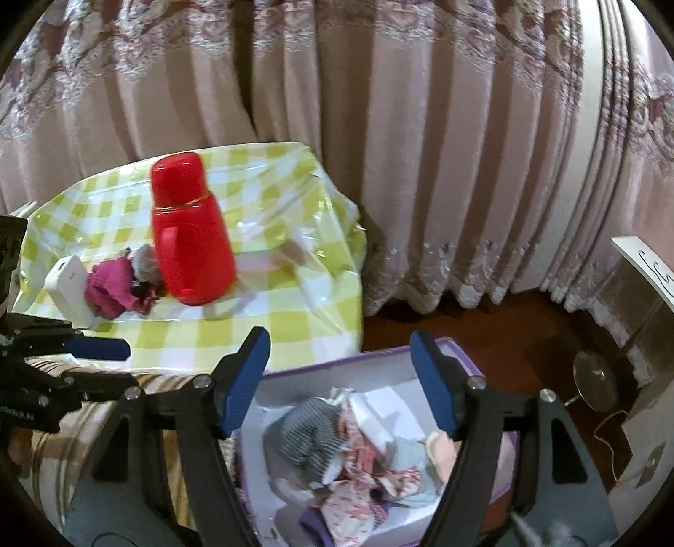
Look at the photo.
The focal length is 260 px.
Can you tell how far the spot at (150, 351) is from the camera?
About 28.8 centimetres from the camera.
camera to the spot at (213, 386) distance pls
It's 7.2 centimetres away.
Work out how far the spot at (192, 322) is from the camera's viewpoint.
The spot at (192, 322) sits about 34.5 centimetres away.
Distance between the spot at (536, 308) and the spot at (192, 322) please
Somewhere around 163.8 centimetres.
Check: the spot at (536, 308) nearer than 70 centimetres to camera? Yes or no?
No
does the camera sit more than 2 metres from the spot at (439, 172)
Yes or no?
No
